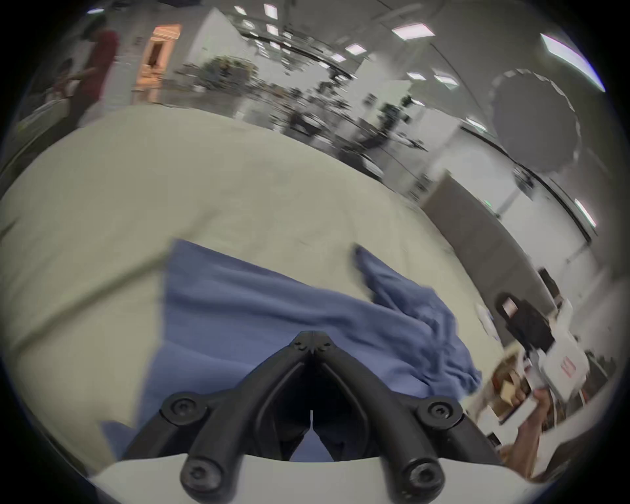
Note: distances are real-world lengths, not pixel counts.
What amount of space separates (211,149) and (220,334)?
45.1 cm

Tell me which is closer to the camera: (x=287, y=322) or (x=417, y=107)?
(x=287, y=322)

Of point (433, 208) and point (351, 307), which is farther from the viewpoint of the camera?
point (433, 208)

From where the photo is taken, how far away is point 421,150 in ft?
7.975

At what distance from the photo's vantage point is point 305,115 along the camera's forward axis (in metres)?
3.082

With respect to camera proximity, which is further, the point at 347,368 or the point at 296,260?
the point at 296,260

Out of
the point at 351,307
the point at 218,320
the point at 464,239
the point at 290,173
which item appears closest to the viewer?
the point at 218,320

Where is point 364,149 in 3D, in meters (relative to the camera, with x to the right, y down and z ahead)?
(0.699, -1.478, 2.349)

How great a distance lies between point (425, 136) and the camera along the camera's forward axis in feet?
7.686

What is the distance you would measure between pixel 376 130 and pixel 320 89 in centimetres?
180.1

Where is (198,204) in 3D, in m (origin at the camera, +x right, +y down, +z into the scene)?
(-0.180, -0.074, 0.246)

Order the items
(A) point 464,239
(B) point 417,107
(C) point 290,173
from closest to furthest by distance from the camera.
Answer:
(C) point 290,173
(A) point 464,239
(B) point 417,107

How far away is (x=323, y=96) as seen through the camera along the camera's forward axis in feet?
9.230

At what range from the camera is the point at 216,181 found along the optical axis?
1.002 ft

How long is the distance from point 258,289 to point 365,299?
0.564 ft

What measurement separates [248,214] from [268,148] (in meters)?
0.395

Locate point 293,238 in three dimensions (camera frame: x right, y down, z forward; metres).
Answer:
(-0.035, -0.023, 0.301)

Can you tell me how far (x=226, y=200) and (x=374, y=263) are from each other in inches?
11.20

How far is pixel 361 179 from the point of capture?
2.658 feet

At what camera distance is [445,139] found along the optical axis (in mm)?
1986

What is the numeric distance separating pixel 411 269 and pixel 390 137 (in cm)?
250.4

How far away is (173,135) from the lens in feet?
1.168

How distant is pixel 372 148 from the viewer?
2.328 metres
